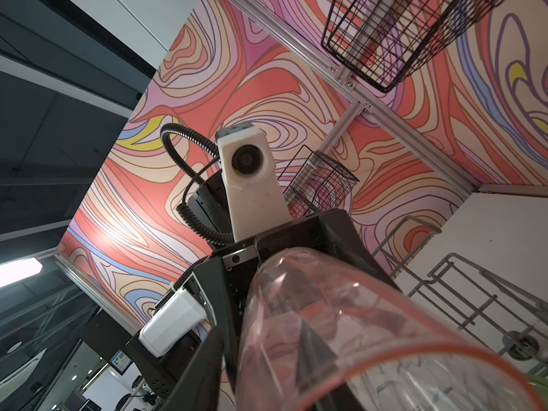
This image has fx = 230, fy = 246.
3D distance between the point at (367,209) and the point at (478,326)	0.360 m.
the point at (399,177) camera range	0.711 m.
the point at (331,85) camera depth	0.692 m.
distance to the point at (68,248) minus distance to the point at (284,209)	0.598 m.
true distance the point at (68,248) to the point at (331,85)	1.037 m.
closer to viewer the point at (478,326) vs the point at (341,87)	The point at (478,326).
